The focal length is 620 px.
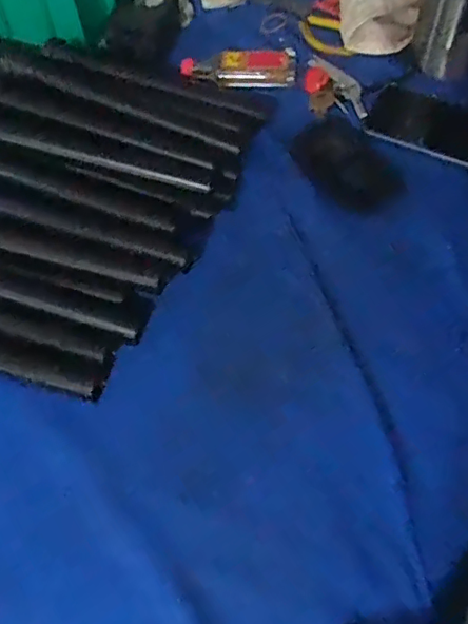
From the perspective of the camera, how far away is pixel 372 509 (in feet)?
1.429

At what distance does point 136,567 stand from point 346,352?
0.692 ft

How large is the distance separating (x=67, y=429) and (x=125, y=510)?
0.073 metres

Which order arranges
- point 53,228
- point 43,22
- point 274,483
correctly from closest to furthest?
point 274,483 → point 53,228 → point 43,22

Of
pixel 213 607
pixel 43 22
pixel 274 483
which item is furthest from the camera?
pixel 43 22

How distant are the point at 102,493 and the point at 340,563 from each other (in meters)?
0.168

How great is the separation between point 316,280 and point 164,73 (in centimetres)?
30.5

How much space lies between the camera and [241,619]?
0.404 m

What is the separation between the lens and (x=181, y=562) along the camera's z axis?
1.401 feet

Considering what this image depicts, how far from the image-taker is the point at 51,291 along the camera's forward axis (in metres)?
0.508

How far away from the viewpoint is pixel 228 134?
0.582 m

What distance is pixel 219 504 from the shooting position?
452 mm

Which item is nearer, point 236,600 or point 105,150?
point 236,600

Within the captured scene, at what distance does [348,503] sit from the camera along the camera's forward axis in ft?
1.446

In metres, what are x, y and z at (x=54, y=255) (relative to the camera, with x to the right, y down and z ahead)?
(-0.154, -0.048, 0.522)

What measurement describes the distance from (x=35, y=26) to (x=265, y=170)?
1.098 ft

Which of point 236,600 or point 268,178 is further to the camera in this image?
point 268,178

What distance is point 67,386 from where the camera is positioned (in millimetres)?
474

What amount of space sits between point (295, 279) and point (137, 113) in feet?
0.700

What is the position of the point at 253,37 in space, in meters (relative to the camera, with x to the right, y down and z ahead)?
(0.023, -0.320, 0.694)

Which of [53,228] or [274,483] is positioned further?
[53,228]

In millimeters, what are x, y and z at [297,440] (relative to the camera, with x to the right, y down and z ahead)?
(47, 93, 468)

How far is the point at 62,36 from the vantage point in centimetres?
66.5
